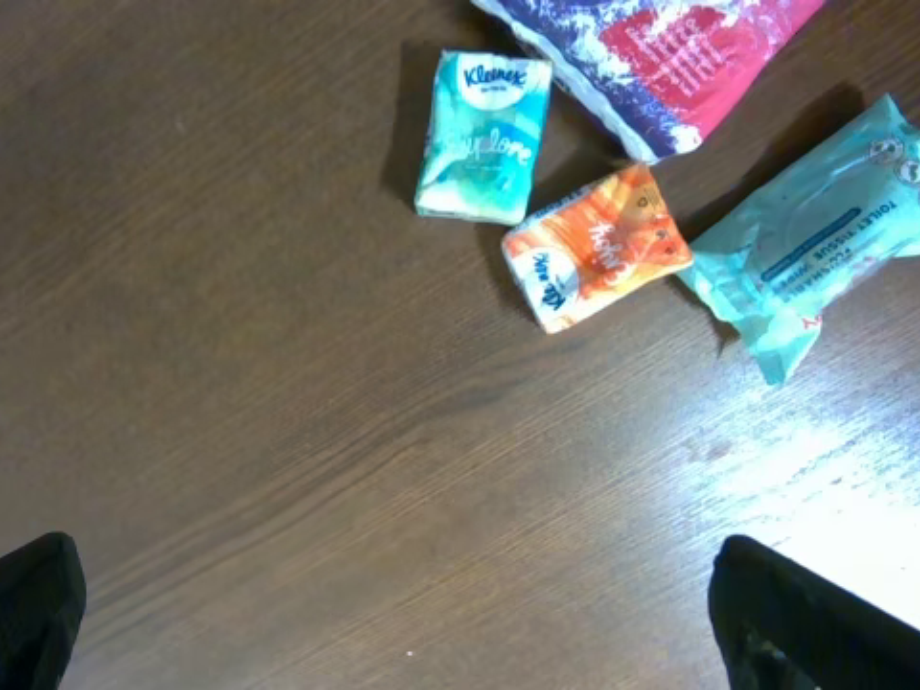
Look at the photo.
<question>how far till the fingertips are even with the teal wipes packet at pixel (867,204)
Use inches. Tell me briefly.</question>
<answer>Around 8.0 inches forward.</answer>
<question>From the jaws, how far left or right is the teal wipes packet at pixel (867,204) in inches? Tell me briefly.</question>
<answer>Estimate: 8.3 inches right.</answer>
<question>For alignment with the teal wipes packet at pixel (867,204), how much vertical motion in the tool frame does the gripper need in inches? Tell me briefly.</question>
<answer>Roughly 0.6 inches up.</answer>
